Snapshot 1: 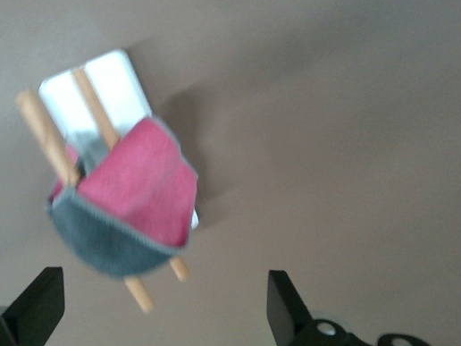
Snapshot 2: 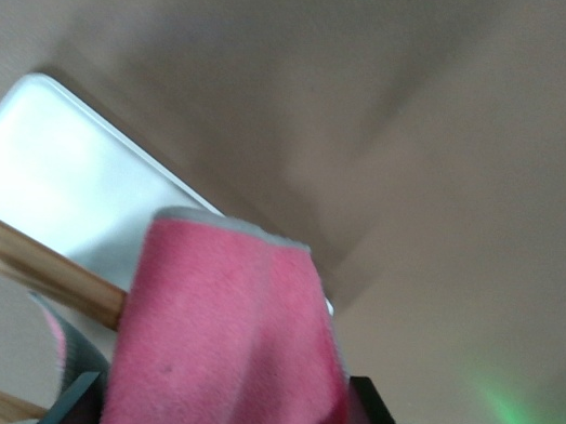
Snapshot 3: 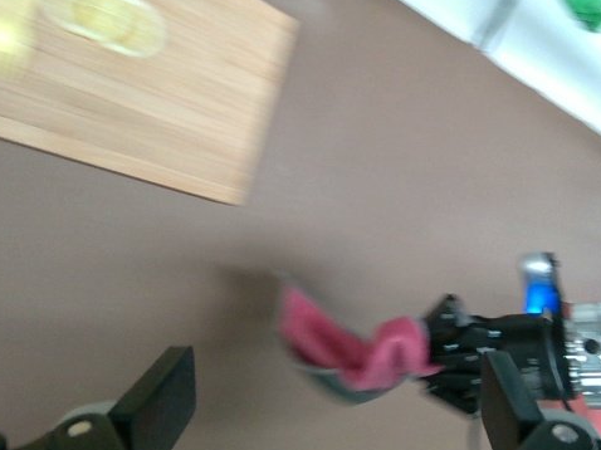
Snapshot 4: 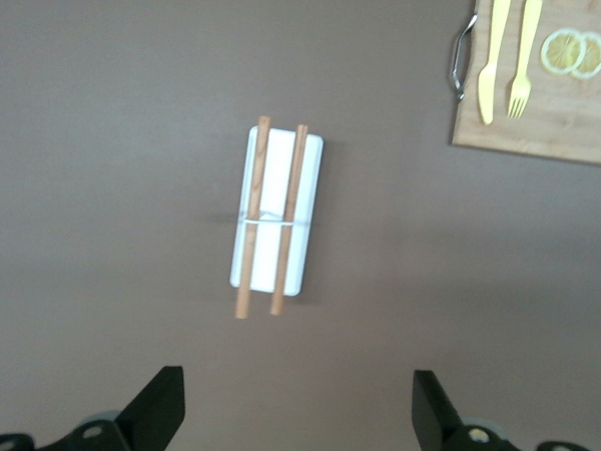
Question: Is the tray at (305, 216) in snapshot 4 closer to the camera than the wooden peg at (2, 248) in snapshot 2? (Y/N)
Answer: N

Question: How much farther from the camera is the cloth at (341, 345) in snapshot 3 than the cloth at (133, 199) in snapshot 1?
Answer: 4.7 inches

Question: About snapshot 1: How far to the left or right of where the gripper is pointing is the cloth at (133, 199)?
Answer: 1.5 inches left

